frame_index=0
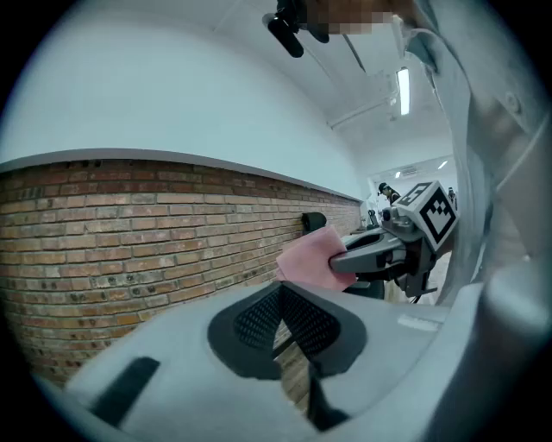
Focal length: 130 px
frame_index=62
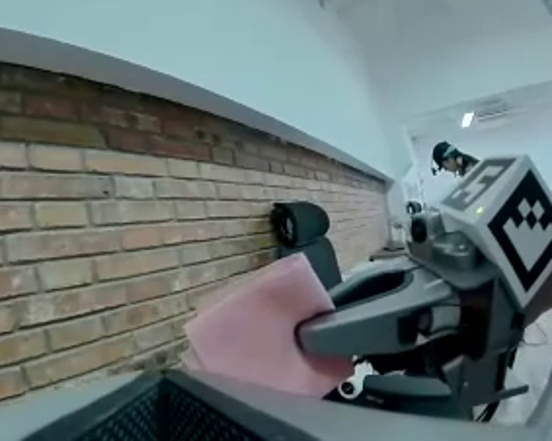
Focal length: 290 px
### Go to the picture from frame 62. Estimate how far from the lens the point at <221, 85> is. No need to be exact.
739 millimetres

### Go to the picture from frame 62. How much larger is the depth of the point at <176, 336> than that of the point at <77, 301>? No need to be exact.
209 millimetres

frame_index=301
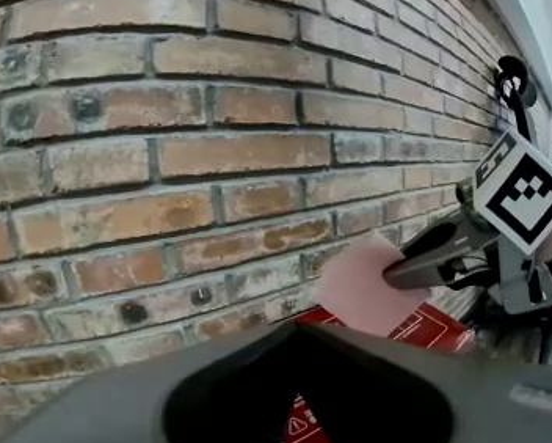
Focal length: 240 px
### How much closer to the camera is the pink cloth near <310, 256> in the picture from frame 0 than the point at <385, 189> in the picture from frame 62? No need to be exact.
3251 millimetres

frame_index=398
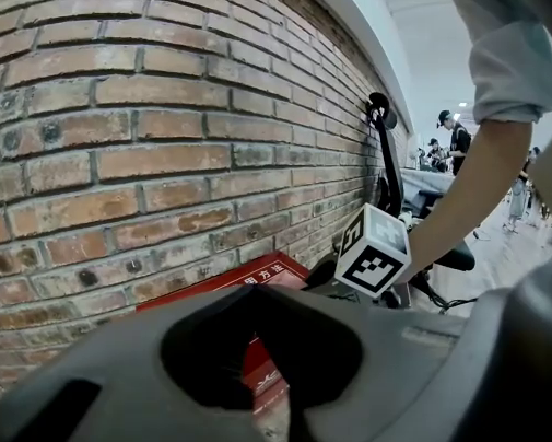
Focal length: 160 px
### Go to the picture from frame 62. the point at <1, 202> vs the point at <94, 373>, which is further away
the point at <94, 373>

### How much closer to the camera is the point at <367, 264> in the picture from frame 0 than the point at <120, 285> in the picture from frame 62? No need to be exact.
397 millimetres

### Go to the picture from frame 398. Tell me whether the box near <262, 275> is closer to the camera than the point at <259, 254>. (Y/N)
Y

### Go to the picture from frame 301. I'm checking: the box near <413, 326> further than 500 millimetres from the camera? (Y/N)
N

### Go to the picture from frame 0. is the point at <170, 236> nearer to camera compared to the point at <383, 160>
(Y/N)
Y

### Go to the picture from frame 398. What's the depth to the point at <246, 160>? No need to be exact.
333 millimetres

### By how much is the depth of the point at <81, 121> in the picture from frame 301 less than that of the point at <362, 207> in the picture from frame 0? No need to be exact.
2801 millimetres

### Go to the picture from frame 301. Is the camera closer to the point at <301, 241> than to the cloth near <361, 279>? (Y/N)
N

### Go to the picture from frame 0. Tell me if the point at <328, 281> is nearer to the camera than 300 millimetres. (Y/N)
Y

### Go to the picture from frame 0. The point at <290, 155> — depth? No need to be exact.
990 millimetres

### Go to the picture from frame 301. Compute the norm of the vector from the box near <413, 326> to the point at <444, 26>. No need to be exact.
714 millimetres

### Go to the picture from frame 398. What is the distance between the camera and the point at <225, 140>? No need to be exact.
287 millimetres

